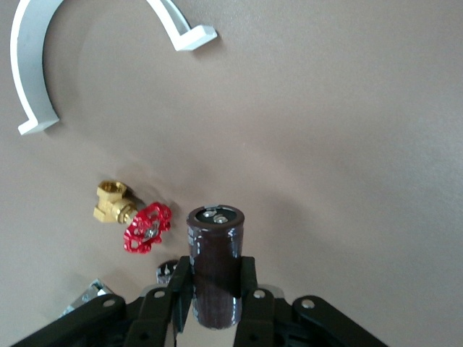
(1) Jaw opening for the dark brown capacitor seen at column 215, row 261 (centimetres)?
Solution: about 2.7 centimetres
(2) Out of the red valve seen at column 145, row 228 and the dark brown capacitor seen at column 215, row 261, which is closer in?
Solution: the dark brown capacitor
